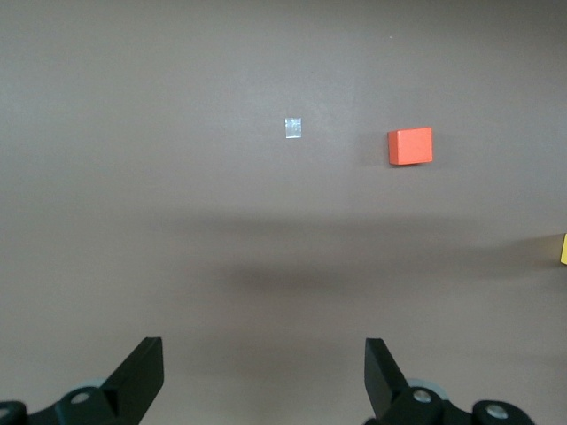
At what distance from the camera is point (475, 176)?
531 millimetres

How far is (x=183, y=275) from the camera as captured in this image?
567 mm

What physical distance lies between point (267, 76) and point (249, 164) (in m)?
0.132

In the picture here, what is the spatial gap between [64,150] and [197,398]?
0.476 metres

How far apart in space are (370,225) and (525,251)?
257 millimetres

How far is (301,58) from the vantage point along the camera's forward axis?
50.2 centimetres

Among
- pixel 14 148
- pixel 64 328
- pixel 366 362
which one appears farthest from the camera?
pixel 64 328

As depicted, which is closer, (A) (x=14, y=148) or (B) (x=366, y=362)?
(B) (x=366, y=362)

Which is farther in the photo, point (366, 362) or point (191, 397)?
point (191, 397)

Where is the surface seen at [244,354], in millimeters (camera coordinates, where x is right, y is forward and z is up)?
(-71, 591, -239)

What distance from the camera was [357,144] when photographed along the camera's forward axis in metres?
0.524

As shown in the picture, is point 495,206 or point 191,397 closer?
point 495,206

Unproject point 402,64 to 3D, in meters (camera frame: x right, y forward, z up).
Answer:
(0.171, 0.501, 0.224)

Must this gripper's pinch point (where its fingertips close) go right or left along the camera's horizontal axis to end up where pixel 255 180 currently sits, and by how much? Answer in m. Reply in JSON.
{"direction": "left", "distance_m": 0.038}

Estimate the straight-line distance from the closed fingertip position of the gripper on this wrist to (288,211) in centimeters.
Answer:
38.8

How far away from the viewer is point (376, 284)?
0.565 meters

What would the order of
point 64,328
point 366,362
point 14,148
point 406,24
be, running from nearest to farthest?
point 366,362
point 406,24
point 14,148
point 64,328

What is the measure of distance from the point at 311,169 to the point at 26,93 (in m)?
0.450

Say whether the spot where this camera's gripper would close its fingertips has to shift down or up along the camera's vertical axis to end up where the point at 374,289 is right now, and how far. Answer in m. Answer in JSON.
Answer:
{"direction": "down", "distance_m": 0.060}

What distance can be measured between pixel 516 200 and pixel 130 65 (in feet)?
2.058

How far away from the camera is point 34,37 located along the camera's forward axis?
502 mm

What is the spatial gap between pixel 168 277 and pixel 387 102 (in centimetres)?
44.4

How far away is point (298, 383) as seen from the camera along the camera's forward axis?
600mm

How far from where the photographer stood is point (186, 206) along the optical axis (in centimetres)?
54.7

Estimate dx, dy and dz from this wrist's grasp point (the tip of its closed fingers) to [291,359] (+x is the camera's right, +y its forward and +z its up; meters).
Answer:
(0.019, 0.427, -0.186)

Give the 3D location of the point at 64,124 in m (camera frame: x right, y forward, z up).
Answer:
(-0.343, 0.525, 0.142)

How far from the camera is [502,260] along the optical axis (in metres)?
0.555
